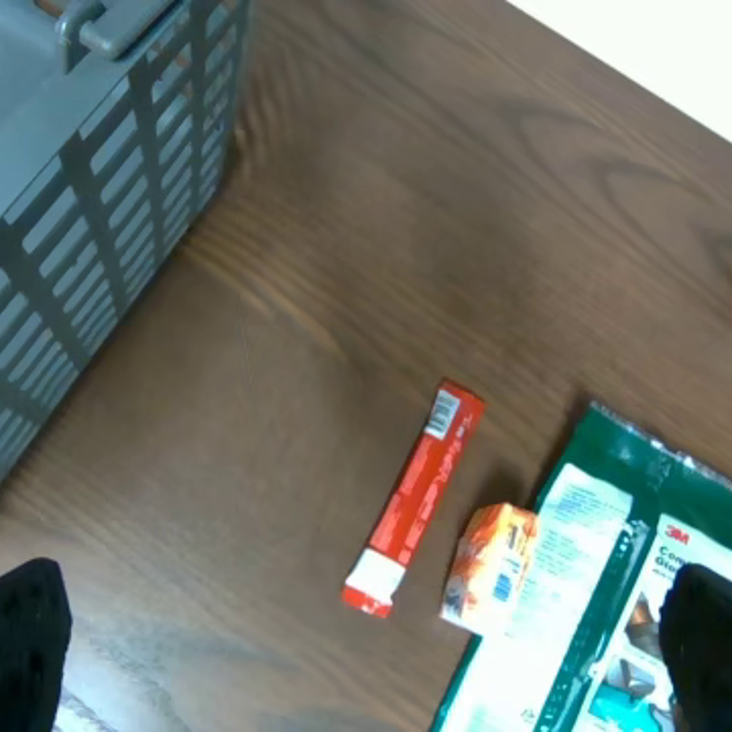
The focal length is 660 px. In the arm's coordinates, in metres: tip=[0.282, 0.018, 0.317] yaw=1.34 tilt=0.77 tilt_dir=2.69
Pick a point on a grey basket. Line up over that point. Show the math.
Grey basket: pixel (3, 285)
Spot straight below the gripper: (252, 569)
Error right in the picture ~ -0.100 m
Error up in the picture ~ 0.094 m
Picture right, in the arm's axes = (cos(yaw), sin(yaw)) = (cos(1.34), sin(1.34)) = (0.229, 0.973)
Picture up, in the arm's axes = (-sin(yaw), cos(yaw)) = (-0.973, 0.229)
Move = error right * picture right + error up * picture up = -0.100 * (0.229, 0.973) + 0.094 * (-0.973, 0.229) = (-0.114, -0.076) m
New position = tip + move = (0.282, 0.018) + (-0.114, -0.076) = (0.168, -0.058) m
Length of the move = sqrt((-0.114)**2 + (-0.076)**2) = 0.137 m
Lined up to begin with (within 0.02 m)? 0.137 >= 0.02, so no
